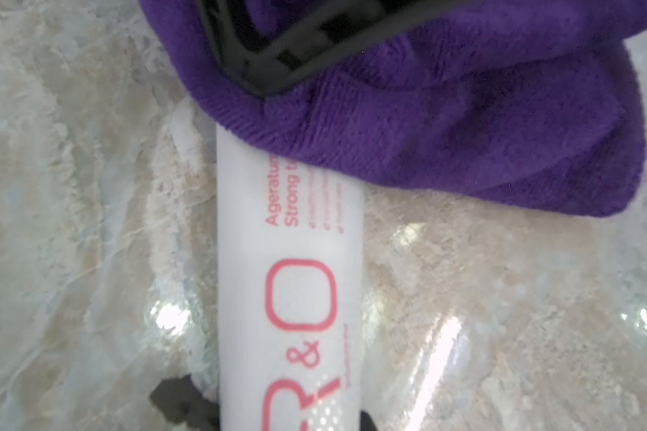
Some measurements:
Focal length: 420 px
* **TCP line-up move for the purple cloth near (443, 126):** 37 mm right and 55 mm up
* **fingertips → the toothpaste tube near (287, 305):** 32 mm
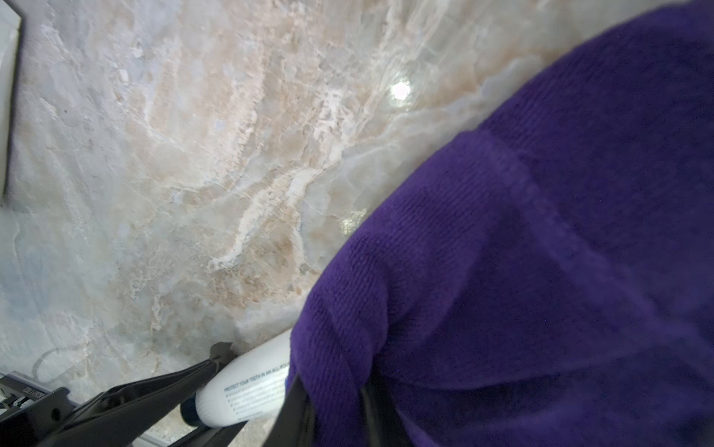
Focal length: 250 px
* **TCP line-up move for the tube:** 51 mm left and 44 mm down
